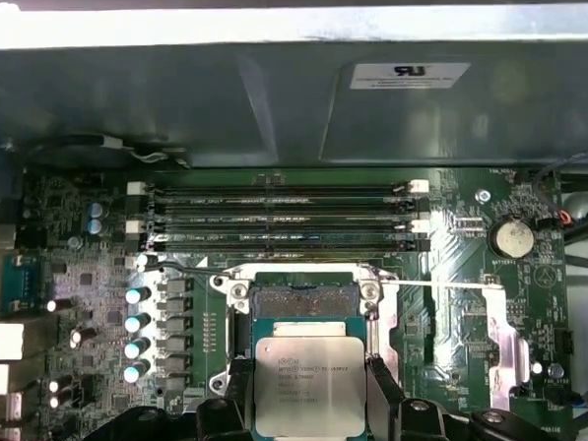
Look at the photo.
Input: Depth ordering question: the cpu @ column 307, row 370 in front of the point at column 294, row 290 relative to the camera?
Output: yes
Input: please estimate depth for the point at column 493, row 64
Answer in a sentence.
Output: In camera coordinates, the point at column 493, row 64 has a depth of 10.3 cm.
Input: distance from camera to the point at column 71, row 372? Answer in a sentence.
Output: In camera coordinates, the point at column 71, row 372 has a depth of 21.1 cm.
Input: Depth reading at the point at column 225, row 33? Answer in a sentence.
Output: Seen from the camera, the point at column 225, row 33 lies at a depth of 7.0 cm.
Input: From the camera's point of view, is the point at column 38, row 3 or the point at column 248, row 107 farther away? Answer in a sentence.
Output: As for the point at column 248, row 107 and the point at column 38, row 3, the farther away is the point at column 248, row 107.
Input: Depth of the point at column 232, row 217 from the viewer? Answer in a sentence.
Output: The estimated depth of the point at column 232, row 217 from the camera is 21.6 cm.
